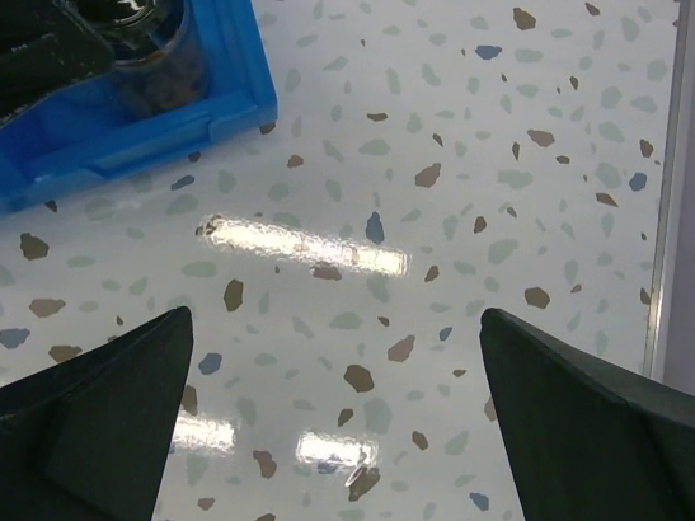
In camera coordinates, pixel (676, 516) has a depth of 6.2 cm.
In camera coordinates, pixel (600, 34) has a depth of 37.4 cm.
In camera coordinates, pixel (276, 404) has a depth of 32.1 cm.
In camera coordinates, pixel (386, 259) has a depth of 33.8 cm.
